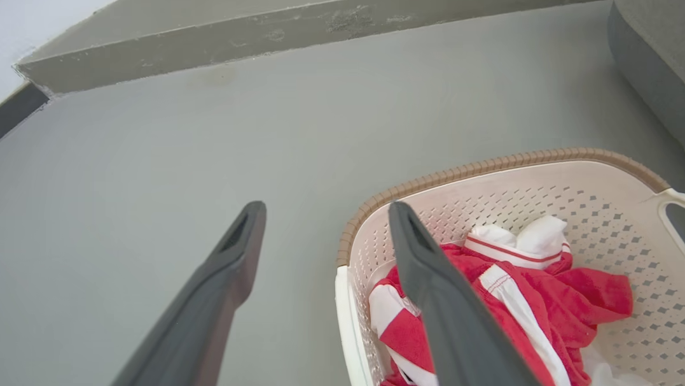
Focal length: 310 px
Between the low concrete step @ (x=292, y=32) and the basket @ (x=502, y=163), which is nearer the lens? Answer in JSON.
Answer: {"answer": "basket"}
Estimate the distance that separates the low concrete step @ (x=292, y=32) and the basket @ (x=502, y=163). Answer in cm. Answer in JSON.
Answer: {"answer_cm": 42}
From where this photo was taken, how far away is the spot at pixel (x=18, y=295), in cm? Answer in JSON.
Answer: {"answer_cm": 36}
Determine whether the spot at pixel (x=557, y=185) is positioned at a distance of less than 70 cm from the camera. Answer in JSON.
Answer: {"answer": true}
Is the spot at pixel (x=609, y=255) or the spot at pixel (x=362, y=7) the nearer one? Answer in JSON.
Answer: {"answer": "spot at pixel (x=609, y=255)"}
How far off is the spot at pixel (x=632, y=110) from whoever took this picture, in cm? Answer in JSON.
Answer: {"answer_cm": 48}
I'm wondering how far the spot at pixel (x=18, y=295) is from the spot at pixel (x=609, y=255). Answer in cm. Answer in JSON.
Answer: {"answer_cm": 70}
